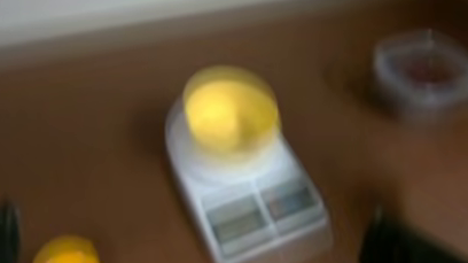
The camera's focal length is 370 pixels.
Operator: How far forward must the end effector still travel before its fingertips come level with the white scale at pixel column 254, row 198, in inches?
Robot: Roughly 11 in ahead of the tips.
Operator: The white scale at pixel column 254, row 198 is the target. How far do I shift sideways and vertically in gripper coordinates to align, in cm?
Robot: The gripper should go 7 cm to the right and 24 cm down.
